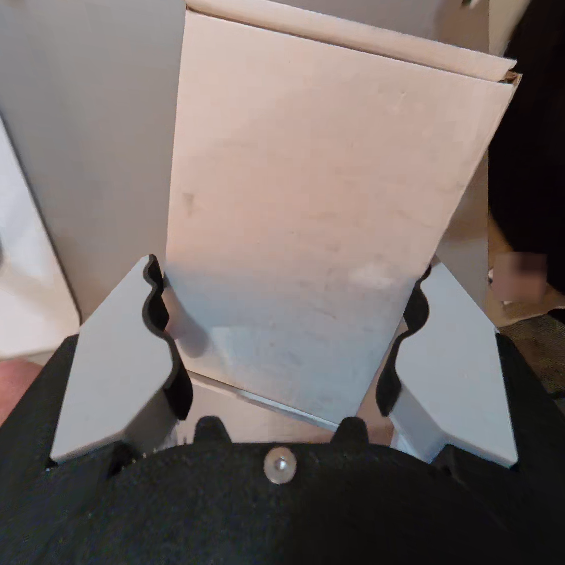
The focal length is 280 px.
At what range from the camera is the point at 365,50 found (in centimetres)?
8.3

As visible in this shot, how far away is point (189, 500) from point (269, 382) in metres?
0.090

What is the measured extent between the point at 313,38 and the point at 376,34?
0.061 feet

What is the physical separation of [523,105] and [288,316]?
0.327 m

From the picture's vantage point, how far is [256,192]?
4.07 inches

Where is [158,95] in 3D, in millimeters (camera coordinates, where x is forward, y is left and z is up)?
(216, 97, 147)

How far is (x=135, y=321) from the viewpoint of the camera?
88mm

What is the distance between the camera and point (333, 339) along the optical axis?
0.393 ft

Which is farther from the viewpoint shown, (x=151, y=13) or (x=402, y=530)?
(x=151, y=13)

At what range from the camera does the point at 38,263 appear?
0.252 metres

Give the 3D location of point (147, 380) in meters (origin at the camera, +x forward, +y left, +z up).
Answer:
(0.070, 0.034, -0.025)

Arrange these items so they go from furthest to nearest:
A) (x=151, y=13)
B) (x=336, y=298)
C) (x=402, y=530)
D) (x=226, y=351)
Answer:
(x=151, y=13), (x=226, y=351), (x=336, y=298), (x=402, y=530)

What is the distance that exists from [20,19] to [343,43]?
0.275 m

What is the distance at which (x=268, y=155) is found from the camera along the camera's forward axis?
98 millimetres

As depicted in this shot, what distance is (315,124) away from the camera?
9.1cm

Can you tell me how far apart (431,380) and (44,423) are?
0.296 ft

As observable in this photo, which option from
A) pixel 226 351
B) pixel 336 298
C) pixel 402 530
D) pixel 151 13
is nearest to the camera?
pixel 402 530

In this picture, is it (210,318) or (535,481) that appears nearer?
(535,481)

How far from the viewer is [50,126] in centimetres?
22.4

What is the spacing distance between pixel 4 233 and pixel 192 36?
0.879 ft

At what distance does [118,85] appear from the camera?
215 mm

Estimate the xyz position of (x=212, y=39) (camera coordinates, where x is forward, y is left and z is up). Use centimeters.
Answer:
(8.8, 2.2, 7.9)

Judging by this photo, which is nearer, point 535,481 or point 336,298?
point 535,481
